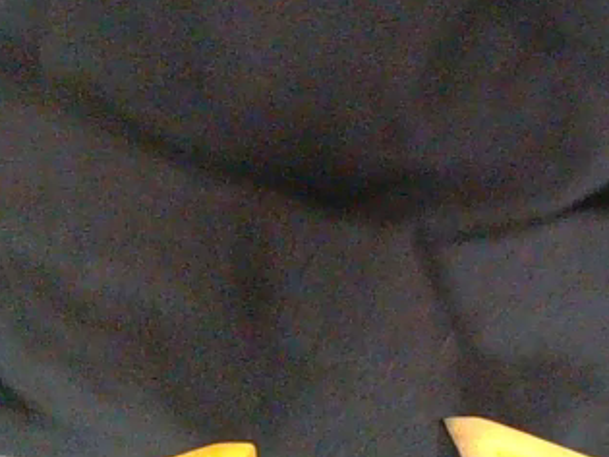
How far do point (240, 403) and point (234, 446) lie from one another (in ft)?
0.230

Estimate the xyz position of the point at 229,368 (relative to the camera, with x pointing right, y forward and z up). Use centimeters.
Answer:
(-1.5, 15.4, -2.8)

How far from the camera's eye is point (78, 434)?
0.526 ft

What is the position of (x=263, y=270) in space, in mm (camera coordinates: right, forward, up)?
(-8, 146, -8)

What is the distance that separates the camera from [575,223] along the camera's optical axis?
14.4cm

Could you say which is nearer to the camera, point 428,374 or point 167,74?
point 167,74

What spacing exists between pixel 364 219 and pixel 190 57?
44 millimetres

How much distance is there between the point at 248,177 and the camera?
139 millimetres

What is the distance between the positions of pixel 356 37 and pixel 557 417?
9.2cm

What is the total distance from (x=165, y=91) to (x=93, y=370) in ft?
0.193

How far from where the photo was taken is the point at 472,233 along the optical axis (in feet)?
0.477

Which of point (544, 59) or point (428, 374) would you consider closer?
point (544, 59)

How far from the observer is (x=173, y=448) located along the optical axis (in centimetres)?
16.1

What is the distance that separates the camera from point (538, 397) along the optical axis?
16.0 cm

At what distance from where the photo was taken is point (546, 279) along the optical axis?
147 millimetres

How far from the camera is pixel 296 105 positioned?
0.134m

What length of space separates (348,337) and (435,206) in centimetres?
3.1

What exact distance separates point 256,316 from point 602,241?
0.069m

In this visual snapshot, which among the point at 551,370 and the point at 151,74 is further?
the point at 551,370

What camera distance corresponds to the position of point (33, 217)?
14.0 cm

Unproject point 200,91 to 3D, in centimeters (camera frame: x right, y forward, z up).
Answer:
(-1.8, 13.2, 2.4)
